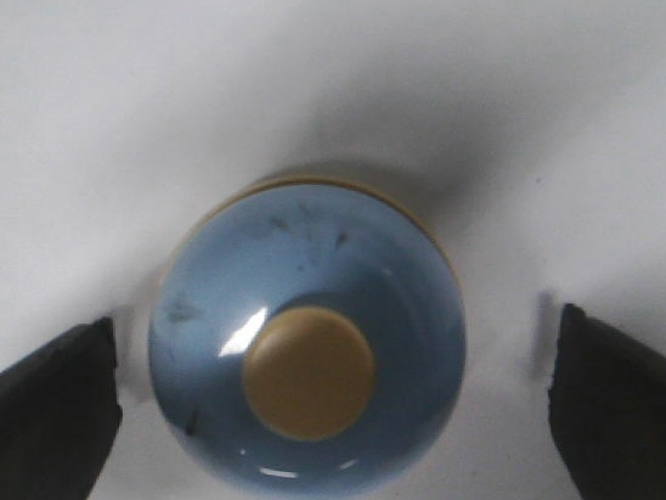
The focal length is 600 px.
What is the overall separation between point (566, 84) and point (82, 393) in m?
0.118

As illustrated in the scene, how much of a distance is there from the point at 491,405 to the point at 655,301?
0.147 ft

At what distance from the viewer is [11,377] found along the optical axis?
0.293 ft

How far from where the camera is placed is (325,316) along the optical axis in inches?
3.50

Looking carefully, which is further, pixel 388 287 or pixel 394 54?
pixel 394 54

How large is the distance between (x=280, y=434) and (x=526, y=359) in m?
0.072

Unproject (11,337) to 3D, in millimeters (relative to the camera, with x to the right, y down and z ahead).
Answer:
(-70, 19, 133)

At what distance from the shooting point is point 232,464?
96mm

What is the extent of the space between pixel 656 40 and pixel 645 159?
2.7cm

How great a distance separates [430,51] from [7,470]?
0.366 feet

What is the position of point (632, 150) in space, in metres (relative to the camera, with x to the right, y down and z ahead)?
(0.068, -0.023, 0.137)

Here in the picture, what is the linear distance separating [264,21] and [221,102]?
0.067 feet

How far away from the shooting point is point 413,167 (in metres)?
0.136

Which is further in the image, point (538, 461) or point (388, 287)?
point (538, 461)

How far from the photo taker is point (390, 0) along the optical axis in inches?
5.22

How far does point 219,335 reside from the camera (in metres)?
0.093

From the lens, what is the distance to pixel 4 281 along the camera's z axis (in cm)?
13.3

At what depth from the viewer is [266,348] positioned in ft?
0.291

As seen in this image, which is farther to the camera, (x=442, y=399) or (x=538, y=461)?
(x=538, y=461)

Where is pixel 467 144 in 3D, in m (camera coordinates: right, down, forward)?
(0.031, -0.024, 0.136)

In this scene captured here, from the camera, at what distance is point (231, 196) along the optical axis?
135 mm
